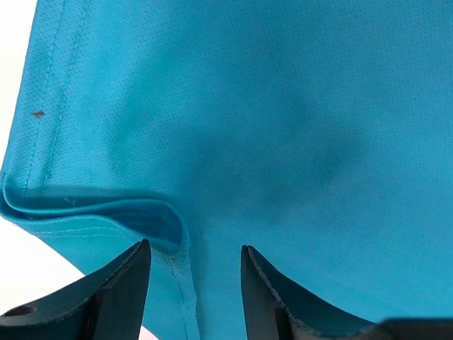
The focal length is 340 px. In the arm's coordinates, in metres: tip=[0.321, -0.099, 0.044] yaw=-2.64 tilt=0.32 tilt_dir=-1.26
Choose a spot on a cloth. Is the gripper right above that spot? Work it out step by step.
Cloth: at (310, 132)
Where the gripper would land: (193, 209)
Error right in the image ≈ 0.054 m
Error up in the image ≈ 0.042 m
Image right, in the arm's axes = (cos(yaw), sin(yaw)) = (cos(-2.64), sin(-2.64)) = (-0.877, -0.481)
Image up, in the arm's axes = (-sin(yaw), cos(yaw)) = (0.481, -0.877)
Move = error right · image right + error up · image up = 0.054 · (-0.877, -0.481) + 0.042 · (0.481, -0.877) = (-0.027, -0.063) m
Target = tip + move = (0.321, -0.099) + (-0.027, -0.063) = (0.294, -0.162) m
Length of the move = √((-0.027)² + (-0.063)²) = 0.069 m
Lined up (within 0.02 m)? 0.069 ≥ 0.02, so no
